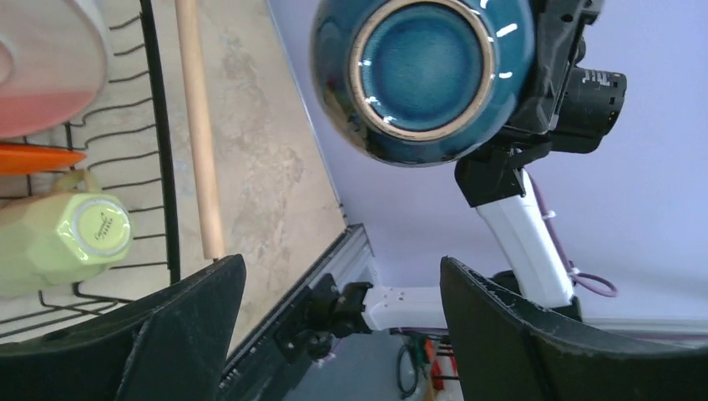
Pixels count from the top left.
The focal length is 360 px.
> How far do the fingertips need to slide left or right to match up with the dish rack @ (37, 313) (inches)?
Maybe 12 in to the left.
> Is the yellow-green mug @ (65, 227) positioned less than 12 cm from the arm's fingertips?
no
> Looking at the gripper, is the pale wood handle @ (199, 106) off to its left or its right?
Confirmed: left.
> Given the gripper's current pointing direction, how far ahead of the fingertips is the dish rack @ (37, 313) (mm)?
Still 74 mm.
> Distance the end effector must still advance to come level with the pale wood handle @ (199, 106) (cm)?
20 cm ahead.
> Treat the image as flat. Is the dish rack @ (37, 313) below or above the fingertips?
The dish rack @ (37, 313) appears below the fingertips in the image.
